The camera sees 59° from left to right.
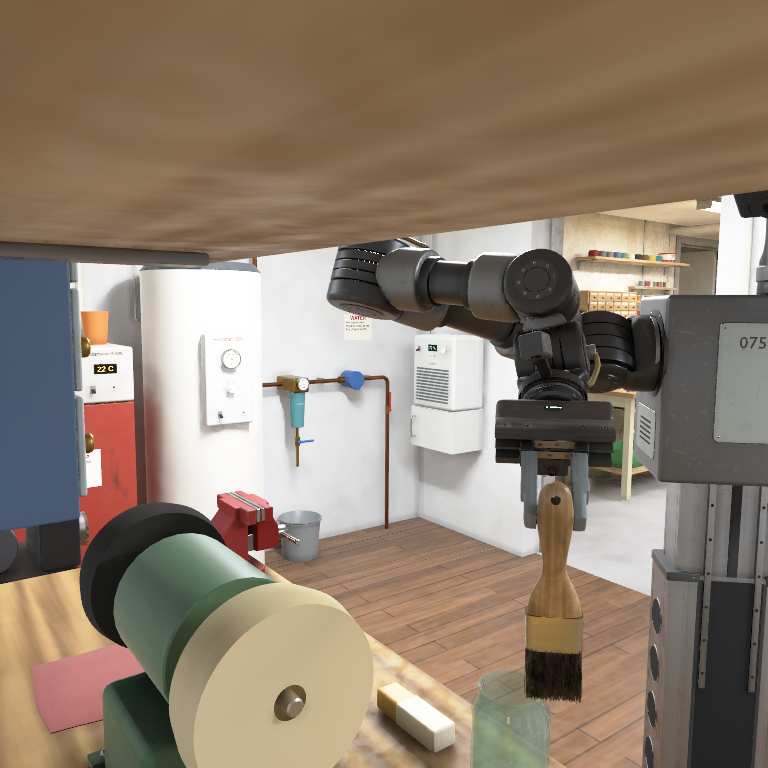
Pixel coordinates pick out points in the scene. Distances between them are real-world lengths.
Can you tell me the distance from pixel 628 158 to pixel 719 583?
1.238 metres

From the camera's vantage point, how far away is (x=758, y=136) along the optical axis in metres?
0.098

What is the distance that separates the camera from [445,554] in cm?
377.1

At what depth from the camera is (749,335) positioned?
930 millimetres

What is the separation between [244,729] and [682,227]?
6.090 meters

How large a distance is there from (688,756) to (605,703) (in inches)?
49.31

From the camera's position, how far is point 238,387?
2.966 m

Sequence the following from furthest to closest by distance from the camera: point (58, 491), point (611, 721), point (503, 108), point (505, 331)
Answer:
point (611, 721) > point (505, 331) > point (58, 491) > point (503, 108)

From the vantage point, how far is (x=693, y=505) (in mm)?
1160

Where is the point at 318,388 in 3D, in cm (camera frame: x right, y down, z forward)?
(-37.8, 2.6, 391.1)

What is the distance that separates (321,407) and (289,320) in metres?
0.544

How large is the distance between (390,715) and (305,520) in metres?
3.065

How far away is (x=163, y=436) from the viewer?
9.732ft

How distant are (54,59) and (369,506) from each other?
4216 millimetres

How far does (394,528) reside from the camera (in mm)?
4214

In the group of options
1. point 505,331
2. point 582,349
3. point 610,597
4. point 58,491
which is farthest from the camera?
point 610,597

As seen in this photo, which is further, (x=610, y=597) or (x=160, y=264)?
(x=610, y=597)

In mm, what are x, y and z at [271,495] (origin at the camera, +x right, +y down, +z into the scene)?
(-630, 625, 3792)

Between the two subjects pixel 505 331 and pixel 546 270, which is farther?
pixel 505 331

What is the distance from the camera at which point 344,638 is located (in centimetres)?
58.3

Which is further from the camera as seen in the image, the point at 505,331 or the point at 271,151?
the point at 505,331

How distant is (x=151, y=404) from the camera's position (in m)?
2.994

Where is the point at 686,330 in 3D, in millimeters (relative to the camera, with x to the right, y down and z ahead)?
(422, -75, 943)
